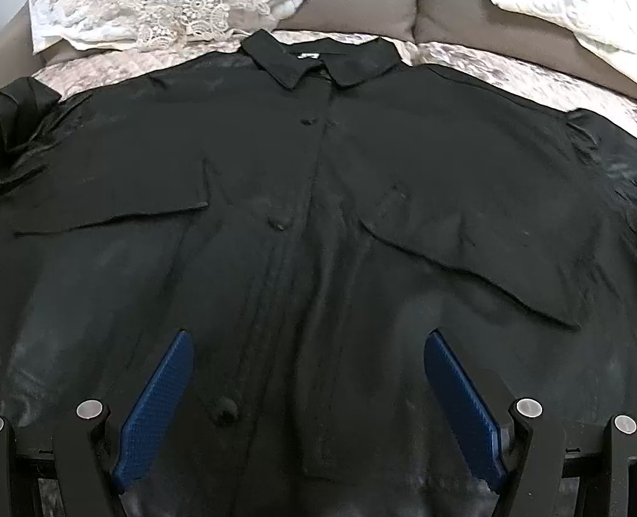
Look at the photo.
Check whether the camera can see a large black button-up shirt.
Yes.
